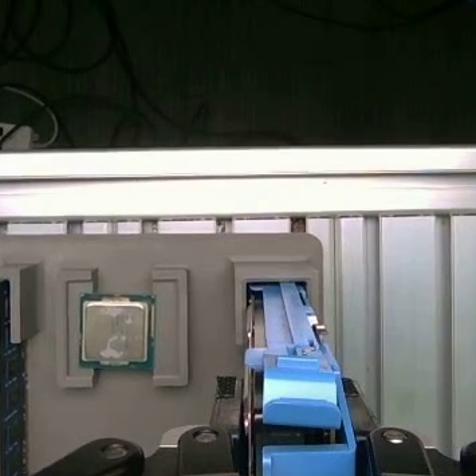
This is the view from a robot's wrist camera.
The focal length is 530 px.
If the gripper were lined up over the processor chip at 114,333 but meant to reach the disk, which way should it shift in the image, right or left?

Right

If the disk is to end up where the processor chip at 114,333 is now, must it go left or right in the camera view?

Left

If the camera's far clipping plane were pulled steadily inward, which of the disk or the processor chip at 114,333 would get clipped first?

The processor chip

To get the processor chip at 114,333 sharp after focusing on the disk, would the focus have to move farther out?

Yes

